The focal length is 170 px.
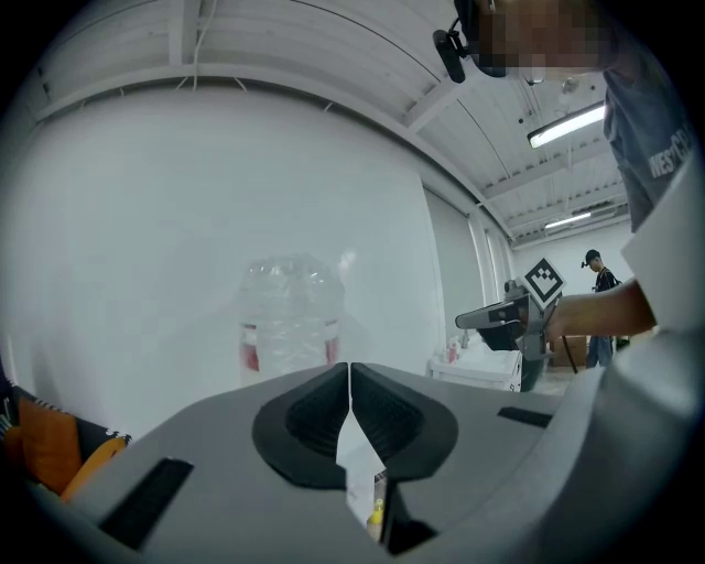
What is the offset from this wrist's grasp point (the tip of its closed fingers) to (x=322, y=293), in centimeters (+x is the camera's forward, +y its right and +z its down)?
(25.6, -7.3, -2.8)

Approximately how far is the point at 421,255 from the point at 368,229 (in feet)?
1.416

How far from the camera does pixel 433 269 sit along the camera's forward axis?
1.090 m

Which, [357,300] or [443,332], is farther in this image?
[443,332]

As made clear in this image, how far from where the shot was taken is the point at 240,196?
0.549 metres

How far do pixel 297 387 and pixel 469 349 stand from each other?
1.463 metres

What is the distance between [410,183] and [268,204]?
109.4 centimetres

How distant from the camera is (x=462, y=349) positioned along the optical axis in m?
1.078

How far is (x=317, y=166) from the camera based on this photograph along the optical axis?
75.9cm

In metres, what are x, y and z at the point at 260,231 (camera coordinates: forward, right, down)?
(0.575, -0.347, -0.192)

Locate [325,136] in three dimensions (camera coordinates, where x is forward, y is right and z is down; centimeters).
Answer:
(83.3, -16.2, -91.1)

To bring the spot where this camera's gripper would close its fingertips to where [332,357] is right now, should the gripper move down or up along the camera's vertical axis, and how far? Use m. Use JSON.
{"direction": "down", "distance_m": 0.106}

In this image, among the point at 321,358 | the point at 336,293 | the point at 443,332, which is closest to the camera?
the point at 321,358

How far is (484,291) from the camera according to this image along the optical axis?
1.931 meters

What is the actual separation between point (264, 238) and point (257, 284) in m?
0.328

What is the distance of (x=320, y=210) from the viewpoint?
2.361 ft

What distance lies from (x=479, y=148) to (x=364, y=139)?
1445 mm

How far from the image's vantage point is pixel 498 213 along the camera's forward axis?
94.27 inches

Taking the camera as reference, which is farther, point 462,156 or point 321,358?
point 462,156

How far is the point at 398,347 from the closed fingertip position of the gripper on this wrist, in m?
0.784

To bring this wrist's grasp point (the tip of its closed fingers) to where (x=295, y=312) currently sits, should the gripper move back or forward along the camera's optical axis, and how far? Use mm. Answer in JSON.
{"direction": "forward", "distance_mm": 201}

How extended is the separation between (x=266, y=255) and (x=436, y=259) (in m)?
1.099

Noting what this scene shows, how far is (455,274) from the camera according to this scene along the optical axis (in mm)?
1559

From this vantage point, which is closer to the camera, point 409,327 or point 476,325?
point 476,325

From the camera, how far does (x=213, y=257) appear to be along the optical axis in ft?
1.563

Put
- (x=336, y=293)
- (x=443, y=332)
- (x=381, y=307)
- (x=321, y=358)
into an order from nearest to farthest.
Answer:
(x=321, y=358)
(x=336, y=293)
(x=381, y=307)
(x=443, y=332)

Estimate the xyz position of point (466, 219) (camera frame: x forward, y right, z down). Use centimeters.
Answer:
(213.1, 173.1, -94.1)
